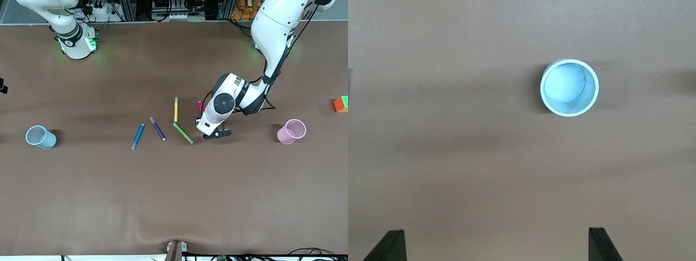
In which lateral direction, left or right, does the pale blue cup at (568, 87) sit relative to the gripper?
right
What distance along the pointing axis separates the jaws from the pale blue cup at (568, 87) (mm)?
421
